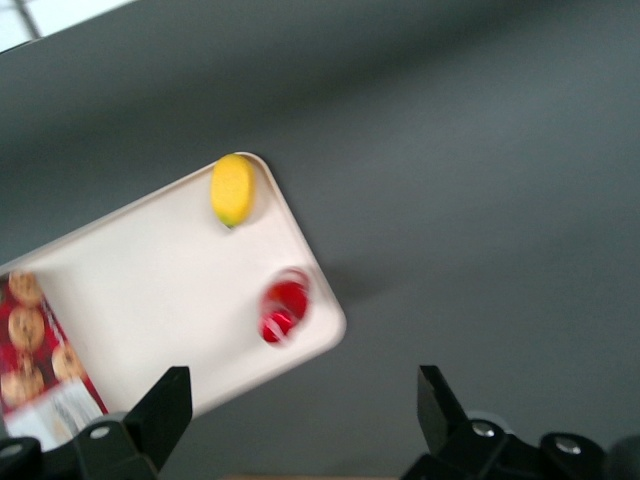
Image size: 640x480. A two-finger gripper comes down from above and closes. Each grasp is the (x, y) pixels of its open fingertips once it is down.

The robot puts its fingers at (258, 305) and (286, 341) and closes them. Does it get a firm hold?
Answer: Yes

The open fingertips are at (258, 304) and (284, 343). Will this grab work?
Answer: Yes

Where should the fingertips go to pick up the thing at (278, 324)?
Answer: [[266, 284], [298, 349]]

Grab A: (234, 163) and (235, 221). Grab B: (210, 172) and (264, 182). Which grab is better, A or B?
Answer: B

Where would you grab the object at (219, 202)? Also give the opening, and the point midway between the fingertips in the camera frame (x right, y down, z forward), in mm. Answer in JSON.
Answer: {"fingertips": [[205, 191], [264, 194]], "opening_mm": 68, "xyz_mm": [-105, -56, 452]}

